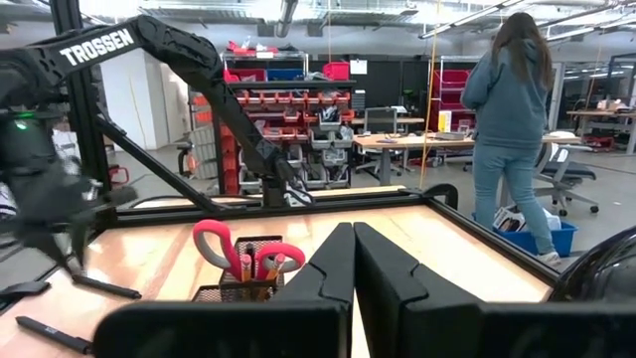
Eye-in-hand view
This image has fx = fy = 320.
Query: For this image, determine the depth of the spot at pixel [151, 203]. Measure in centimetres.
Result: 77.0
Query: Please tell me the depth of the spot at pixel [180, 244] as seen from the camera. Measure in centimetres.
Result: 59.1
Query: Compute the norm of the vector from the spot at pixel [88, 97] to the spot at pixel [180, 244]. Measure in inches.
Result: 12.7
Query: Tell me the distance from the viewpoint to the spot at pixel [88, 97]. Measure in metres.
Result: 0.595
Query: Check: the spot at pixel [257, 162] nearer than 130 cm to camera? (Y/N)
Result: Y
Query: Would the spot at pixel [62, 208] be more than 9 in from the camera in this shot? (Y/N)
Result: Y
